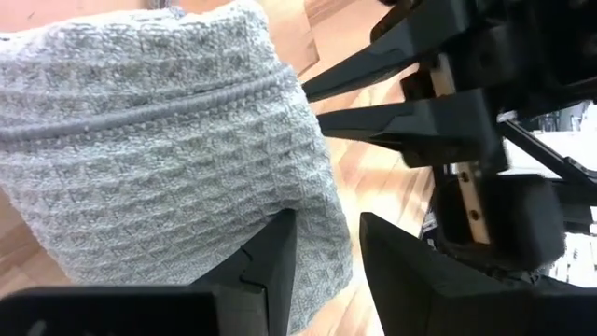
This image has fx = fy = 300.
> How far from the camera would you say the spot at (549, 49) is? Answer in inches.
roughly 4.7 inches
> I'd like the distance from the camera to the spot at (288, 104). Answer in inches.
roughly 3.8 inches
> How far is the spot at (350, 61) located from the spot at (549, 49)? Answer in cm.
roughly 7.8 centimeters
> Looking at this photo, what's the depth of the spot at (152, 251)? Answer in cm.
roughly 10.0 centimeters
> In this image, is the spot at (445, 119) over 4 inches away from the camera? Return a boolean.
true
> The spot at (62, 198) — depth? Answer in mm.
roughly 83 millimeters
